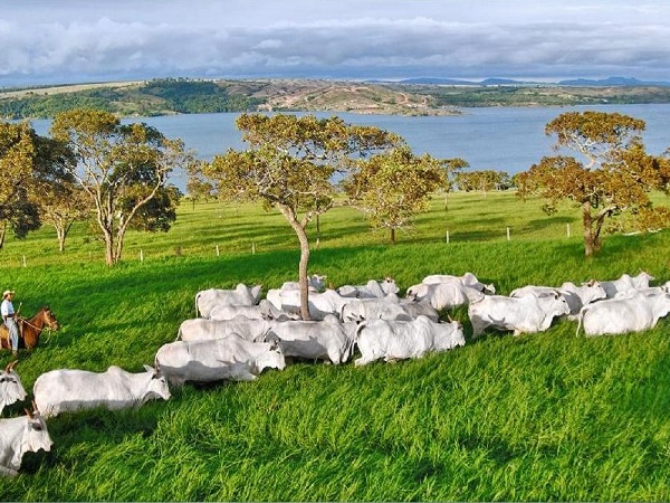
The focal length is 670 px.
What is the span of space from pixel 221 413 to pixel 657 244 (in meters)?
23.4

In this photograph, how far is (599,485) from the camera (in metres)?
9.19

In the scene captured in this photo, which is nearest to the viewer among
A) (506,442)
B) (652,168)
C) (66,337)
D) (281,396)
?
(506,442)

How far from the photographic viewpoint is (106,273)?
29.9 metres

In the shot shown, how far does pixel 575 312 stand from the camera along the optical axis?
62.0ft

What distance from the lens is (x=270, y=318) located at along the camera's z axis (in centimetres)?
1786

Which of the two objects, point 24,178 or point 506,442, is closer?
point 506,442

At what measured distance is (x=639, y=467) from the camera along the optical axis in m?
9.57

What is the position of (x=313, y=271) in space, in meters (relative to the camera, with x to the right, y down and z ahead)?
(-0.88, 0.79, 27.32)

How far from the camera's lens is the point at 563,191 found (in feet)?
82.6

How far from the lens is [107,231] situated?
39079 mm

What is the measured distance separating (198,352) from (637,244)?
22.0 metres

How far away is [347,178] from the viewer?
18653 millimetres

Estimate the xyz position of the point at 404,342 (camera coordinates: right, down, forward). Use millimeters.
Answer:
(1584, 2064, 15232)

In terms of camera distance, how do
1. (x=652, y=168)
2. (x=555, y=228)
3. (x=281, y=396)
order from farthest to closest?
(x=555, y=228) → (x=652, y=168) → (x=281, y=396)

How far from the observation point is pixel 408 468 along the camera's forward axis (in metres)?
9.67

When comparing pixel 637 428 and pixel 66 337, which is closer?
pixel 637 428

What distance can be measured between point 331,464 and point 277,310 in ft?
34.1

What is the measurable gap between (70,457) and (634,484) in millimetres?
8271

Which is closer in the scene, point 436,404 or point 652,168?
point 436,404

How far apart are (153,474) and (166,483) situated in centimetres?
37

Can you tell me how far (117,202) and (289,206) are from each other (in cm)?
3002

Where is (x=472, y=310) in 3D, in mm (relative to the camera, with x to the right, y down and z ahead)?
(3592, 1526, 17455)
